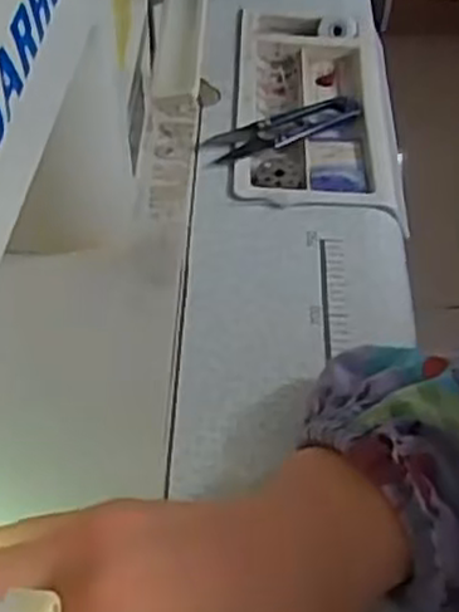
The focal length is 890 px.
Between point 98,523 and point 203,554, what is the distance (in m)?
0.04

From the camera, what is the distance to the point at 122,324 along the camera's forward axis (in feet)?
1.43

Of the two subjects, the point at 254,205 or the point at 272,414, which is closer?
the point at 272,414

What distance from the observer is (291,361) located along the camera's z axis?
1.363 feet

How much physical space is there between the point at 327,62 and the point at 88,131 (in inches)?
7.73

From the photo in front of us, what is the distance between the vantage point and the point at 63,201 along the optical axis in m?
0.45

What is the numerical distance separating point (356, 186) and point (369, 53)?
0.12m

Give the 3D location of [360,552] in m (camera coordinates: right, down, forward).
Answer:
(0.044, 0.083, 0.307)

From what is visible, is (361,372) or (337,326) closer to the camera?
(361,372)

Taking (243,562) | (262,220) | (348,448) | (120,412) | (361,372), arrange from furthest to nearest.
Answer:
(262,220), (120,412), (361,372), (348,448), (243,562)

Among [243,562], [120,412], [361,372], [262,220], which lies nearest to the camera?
[243,562]

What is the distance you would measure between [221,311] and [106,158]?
4.11 inches

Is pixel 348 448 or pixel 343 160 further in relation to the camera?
pixel 343 160

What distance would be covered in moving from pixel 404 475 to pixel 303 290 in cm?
14.4

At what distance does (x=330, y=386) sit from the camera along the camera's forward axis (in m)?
0.37

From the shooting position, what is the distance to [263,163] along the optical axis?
50.2 centimetres

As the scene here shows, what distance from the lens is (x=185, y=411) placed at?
397 millimetres

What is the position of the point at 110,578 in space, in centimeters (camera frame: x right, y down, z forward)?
(-3.7, 8.4, 28.1)

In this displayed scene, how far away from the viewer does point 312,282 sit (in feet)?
1.46

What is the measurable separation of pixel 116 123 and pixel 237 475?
201 mm

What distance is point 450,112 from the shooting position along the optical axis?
76.60 inches

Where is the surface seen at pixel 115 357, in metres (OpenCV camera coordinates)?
(-0.055, 0.024, 0.429)

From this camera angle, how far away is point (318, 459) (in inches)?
13.50
